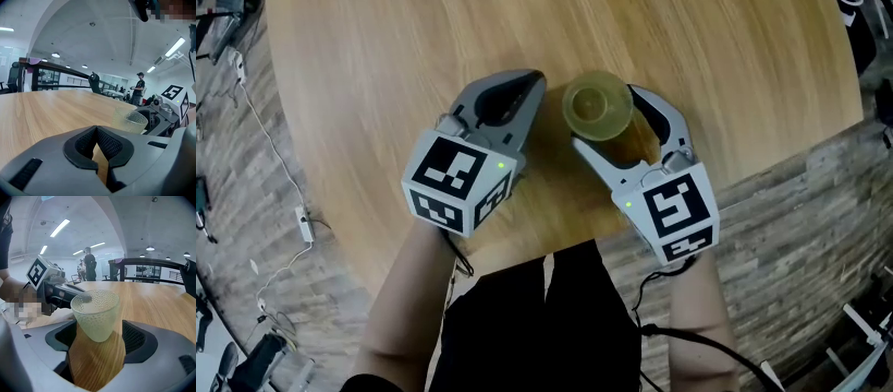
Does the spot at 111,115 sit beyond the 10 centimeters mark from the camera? Yes
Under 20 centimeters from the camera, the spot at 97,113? No
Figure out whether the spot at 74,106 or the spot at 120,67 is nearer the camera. The spot at 74,106
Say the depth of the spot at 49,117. 17.1 centimeters
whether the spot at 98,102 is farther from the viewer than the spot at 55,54 No
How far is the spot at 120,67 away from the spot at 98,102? 578.0 centimeters
